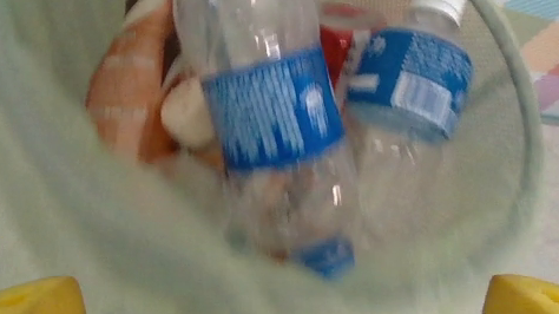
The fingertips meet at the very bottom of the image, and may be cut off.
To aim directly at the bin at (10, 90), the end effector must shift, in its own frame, up.
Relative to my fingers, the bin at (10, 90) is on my left.
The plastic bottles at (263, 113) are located 9.8 cm from the end effector's fingertips.
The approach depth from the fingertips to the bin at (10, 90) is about 6.4 cm.
